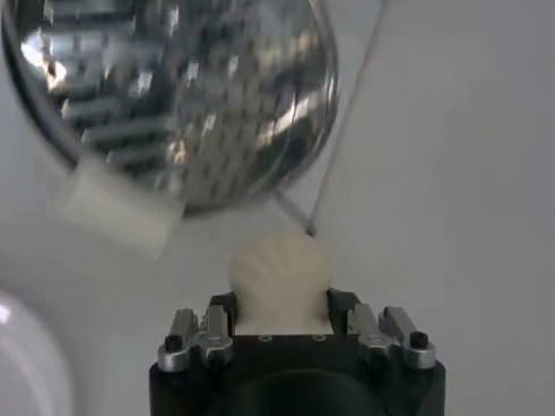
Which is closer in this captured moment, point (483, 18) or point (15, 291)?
point (15, 291)

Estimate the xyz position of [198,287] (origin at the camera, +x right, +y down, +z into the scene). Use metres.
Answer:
(-0.110, 0.110, 0.510)

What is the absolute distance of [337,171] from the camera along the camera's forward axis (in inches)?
26.30

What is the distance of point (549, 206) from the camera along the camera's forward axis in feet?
1.808

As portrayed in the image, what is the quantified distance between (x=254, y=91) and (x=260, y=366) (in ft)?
1.075

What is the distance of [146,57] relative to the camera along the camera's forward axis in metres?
0.355

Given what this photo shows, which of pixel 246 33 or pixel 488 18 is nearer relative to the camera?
pixel 246 33

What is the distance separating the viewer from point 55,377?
39.2 centimetres

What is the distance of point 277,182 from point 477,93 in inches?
16.30

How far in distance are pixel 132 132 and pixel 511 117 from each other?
53.4 cm

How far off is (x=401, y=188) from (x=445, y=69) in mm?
200

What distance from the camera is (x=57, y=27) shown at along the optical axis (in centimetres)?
31.1

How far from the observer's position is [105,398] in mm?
431

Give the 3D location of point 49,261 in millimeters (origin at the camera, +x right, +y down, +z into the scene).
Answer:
(-262, 62, 415)

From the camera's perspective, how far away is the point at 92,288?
43.6 cm

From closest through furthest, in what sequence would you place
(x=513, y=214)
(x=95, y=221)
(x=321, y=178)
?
(x=95, y=221) → (x=513, y=214) → (x=321, y=178)

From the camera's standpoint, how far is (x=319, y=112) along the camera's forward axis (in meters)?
0.389

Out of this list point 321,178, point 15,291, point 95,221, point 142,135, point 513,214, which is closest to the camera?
point 95,221

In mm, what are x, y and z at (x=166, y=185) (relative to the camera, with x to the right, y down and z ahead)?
(-106, -21, 352)

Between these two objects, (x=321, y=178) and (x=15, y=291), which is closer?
(x=15, y=291)

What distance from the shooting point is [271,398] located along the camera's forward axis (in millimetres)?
126

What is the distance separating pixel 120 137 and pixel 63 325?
238 millimetres

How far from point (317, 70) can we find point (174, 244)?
0.284 meters
